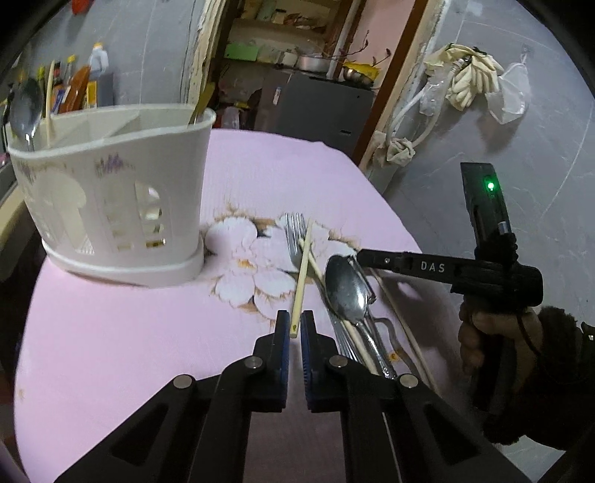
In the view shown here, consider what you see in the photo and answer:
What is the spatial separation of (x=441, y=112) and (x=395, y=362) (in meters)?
0.86

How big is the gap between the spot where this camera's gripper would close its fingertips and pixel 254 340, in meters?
0.05

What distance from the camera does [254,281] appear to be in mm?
188

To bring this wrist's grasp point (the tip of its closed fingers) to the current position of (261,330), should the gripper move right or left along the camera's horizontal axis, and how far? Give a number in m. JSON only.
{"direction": "left", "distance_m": 0.024}

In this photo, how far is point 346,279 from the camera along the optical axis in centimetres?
18.1

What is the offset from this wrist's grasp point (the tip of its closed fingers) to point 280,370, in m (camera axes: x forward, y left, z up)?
(-0.057, 0.005, -0.005)

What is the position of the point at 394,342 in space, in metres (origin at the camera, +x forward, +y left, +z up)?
(0.180, -0.089, -0.074)

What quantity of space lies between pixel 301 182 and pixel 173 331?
0.877 feet

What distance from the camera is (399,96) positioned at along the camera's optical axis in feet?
2.08

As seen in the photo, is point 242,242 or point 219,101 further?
point 219,101

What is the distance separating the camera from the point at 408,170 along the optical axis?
0.81 metres

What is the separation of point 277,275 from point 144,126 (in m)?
0.17

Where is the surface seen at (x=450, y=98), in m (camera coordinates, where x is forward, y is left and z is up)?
(0.468, -0.509, 0.522)

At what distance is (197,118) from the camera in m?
0.11

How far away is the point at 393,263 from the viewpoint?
190 millimetres

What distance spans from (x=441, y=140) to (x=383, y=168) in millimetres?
297

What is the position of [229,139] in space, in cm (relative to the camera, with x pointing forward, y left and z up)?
(35.1, 11.4, 21.0)

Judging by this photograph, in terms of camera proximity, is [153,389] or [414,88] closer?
[153,389]

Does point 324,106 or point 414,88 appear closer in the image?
point 414,88

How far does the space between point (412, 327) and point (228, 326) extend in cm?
17.0

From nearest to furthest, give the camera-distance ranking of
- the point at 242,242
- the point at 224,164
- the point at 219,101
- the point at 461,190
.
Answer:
1. the point at 242,242
2. the point at 224,164
3. the point at 461,190
4. the point at 219,101

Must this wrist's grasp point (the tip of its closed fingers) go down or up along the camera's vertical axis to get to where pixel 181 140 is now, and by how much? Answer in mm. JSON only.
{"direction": "up", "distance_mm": 94}

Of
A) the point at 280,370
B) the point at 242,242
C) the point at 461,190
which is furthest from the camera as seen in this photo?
the point at 461,190

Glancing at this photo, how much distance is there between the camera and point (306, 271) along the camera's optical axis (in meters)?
0.21

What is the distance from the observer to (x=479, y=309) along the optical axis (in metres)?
0.12

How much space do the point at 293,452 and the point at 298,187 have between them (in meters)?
0.31

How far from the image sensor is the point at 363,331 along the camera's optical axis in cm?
17.6
